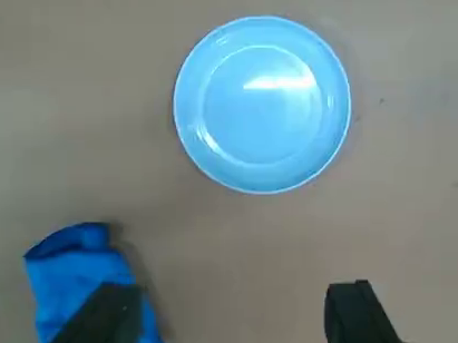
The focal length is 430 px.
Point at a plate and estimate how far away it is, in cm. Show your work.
Location: (262, 89)
Opposite edges: (174, 104), (350, 104)
Size in pixels = 350 - 174 = 176 px
Actual size ≈ 19.8 cm
Depth = focal length × actual size / size in pixels = 430 × 19.8 / 176 = 48.4 cm
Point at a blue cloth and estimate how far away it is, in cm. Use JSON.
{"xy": [74, 261], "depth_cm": 49.1}
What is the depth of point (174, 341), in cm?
54.7
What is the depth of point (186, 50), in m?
0.49
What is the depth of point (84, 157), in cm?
50.9
